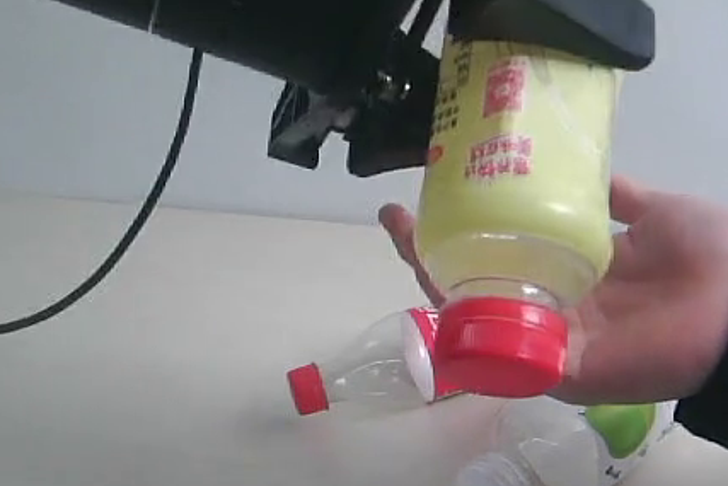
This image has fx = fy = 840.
grip width for the yellow bottle:
5 centimetres.
the yellow bottle length estimate:
10 centimetres.
point-to-point distance the red cap at <502, 347>–the yellow bottle at <514, 215>:
4 centimetres.
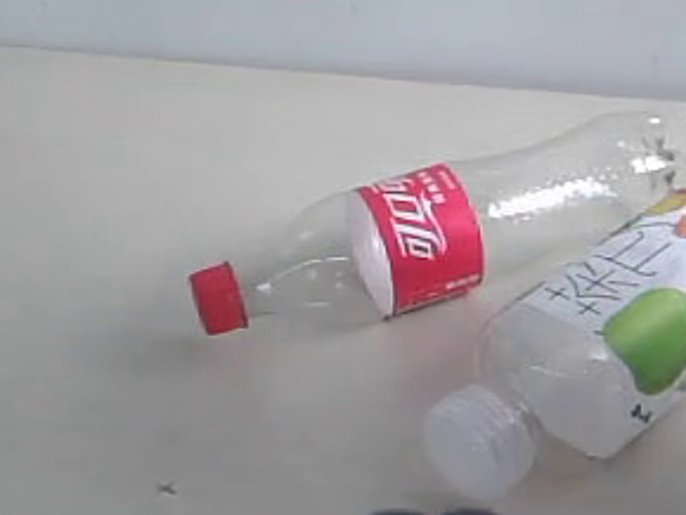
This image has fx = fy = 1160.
grip width for the red label:
4 centimetres.
point-to-point distance the red cap at <218, 289>–the red label at <422, 211>:
10 centimetres.
